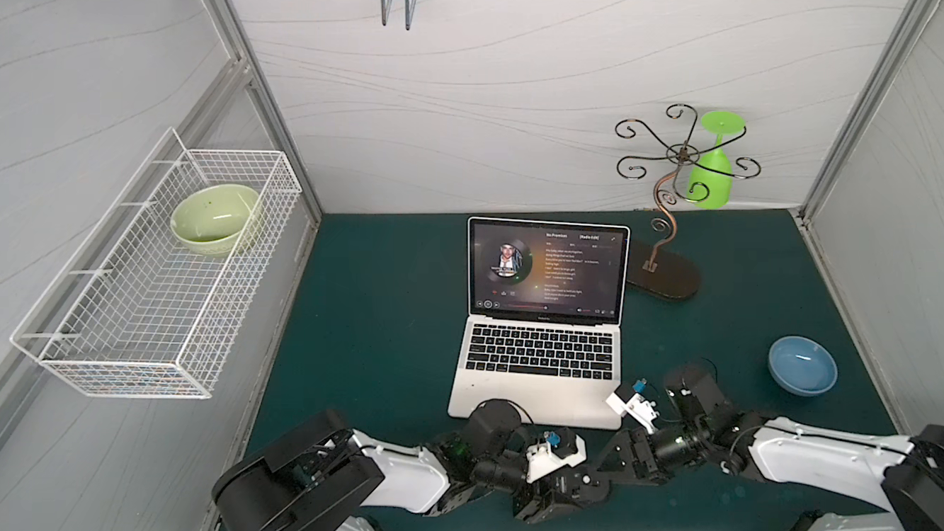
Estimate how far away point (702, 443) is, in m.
0.702
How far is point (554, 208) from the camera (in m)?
1.300
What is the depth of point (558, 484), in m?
0.796
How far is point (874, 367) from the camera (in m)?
1.041
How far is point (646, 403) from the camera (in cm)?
80.4
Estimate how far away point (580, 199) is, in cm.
124.2
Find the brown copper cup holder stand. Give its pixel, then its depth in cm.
(655, 267), 111.6 cm
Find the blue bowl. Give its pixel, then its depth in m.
(802, 365), 0.975 m
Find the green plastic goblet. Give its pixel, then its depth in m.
(712, 173), 0.862 m
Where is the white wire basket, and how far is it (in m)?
(200, 229), 0.757 m
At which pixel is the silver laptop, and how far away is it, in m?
(546, 318), 1.034 m
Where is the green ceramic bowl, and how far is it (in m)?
(210, 220), 0.748 m
